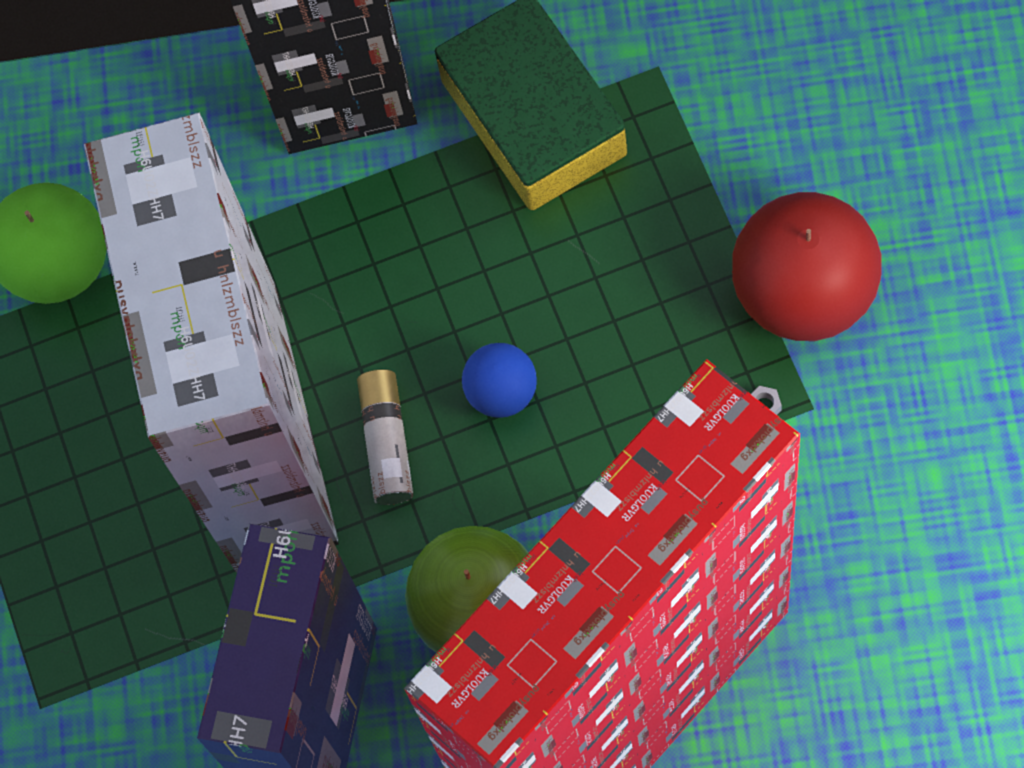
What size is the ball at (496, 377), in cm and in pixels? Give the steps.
Actual size ≈ 3.9 cm
Edge pixels: (473, 354), (525, 406)
Size in the image = √((525 − 473)² + (406 − 354)²) = 74 px
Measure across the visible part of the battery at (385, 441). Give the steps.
Actual size ≈ 7.3 cm
Edge pixels: (375, 370), (394, 503)
Size in the image = √((394 − 375)² + (503 − 370)²) = 134 px
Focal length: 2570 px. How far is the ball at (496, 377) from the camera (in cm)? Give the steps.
Depth = focal length × actual size ÷ size in the image = 2570 × 3.9 ÷ 74 = 135.4 cm
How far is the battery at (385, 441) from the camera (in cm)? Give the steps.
Depth = focal length × actual size ÷ size in the image = 2570 × 7.3 ÷ 134 = 140.0 cm
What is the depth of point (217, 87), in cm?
146.9
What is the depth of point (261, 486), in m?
1.25
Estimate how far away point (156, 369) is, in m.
1.17
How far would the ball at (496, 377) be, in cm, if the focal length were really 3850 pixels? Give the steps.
Depth = focal length × actual size ÷ size in the image = 3850 × 3.9 ÷ 74 = 202.9 cm
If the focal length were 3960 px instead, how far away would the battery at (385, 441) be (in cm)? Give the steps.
Depth = focal length × actual size ÷ size in the image = 3960 × 7.3 ÷ 134 = 215.7 cm
